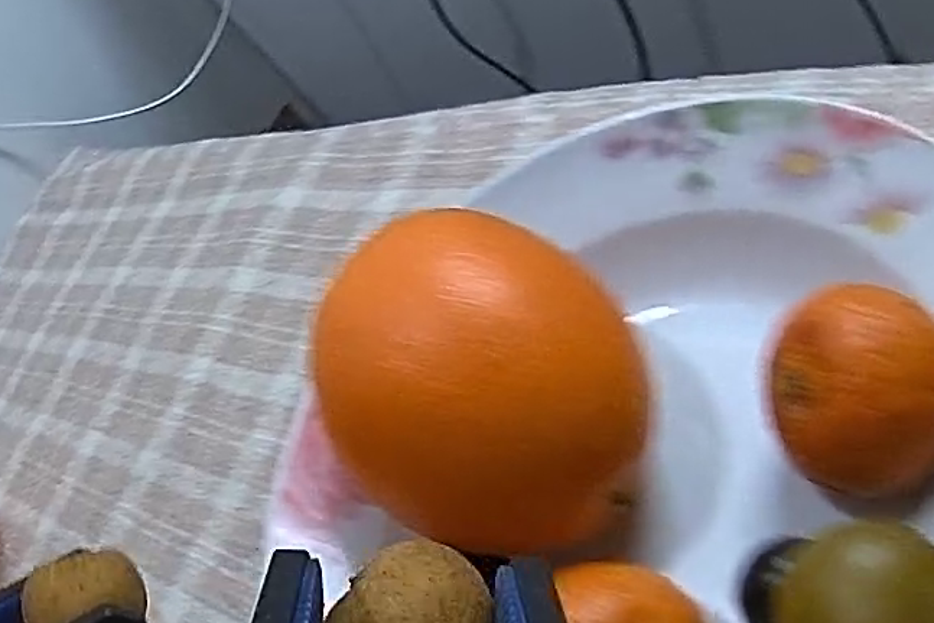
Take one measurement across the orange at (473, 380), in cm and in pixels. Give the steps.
Actual size ≈ 7.0 cm
Edges: (318, 309), (638, 456)
Size in the image = √((638 - 318)² + (456 - 309)²) = 352 px
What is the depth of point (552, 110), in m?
0.28
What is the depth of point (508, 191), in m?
0.22
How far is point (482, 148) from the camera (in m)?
0.29
